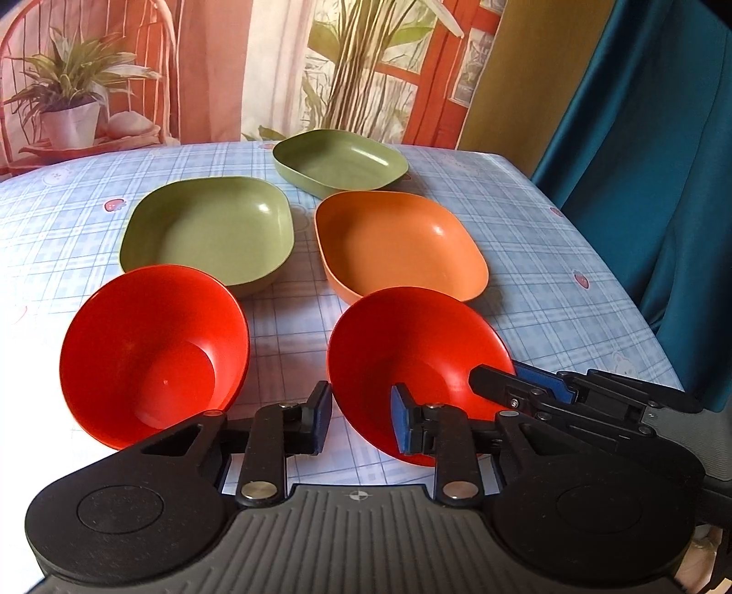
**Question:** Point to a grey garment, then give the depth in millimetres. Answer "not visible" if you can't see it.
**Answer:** not visible

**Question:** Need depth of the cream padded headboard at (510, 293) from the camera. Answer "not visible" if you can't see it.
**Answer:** not visible

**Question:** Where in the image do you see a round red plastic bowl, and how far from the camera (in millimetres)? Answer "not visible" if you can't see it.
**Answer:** (411, 347), 216 millimetres

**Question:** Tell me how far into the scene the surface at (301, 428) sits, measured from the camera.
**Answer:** 97 millimetres

